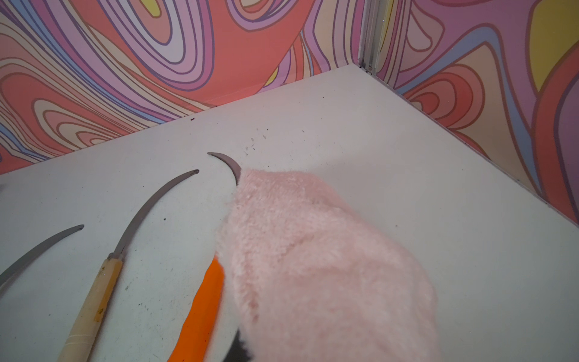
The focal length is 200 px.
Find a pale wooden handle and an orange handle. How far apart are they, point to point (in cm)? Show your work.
Pale wooden handle: at (87, 337), depth ≈ 21.5 cm
Orange handle: at (196, 331), depth ≈ 20.2 cm
Gap across the image ≈ 12.2 cm
Depth gap = 21.5 − 20.2 = 1.3 cm
Straight-line distance = √(gap across the image² + depth gap²) = √(12.2² + 1.3²) = 12.3 cm
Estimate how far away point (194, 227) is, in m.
0.296
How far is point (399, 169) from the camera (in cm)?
30.1
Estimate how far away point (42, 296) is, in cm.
26.6
